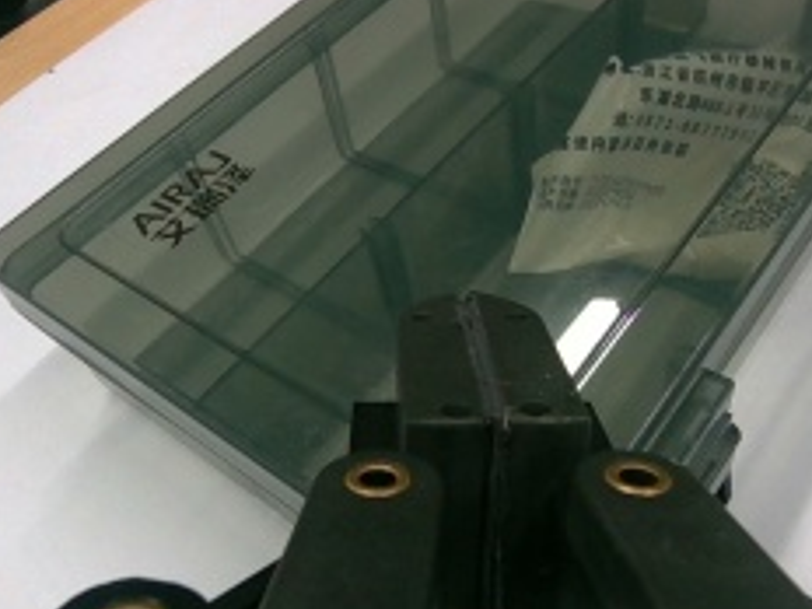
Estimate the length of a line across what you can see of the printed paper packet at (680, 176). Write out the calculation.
True size ≈ 4.7 cm
Endpoints: (677, 273), (685, 53)
Apparent size = √((685 − 677)² + (273 − 53)²) = 220 px
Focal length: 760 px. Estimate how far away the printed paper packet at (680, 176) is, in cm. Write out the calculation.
Distance = focal length × true size ÷ apparent size = 760 × 4.7 ÷ 220 = 16.2 cm
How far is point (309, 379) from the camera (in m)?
0.178
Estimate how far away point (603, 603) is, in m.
0.074
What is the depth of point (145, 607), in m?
0.065
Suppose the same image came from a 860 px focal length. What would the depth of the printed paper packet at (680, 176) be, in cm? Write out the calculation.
Distance = focal length × true size ÷ apparent size = 860 × 4.7 ÷ 220 = 18.4 cm
